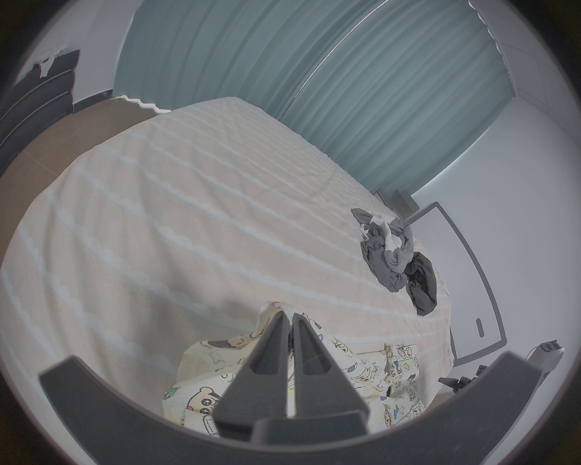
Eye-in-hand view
Which one is closer up, point <228, 151> or point <190, 157>?
=> point <190, 157>
Which is closest to the camera between point <358, 245> and point <304, 126>?
=> point <358, 245>
Along the optical axis, what's the offset from point <324, 263> to point <312, 223>?
=> 2.6 in
So how far away from us is point <278, 186> in this picture?
=> 16.8 in
Measure how far point <324, 263> and point <312, 223> are from each other.
=> 4.6 in
What's the spatial distance between point <304, 126> and point <358, 245>?
=> 43.6 in
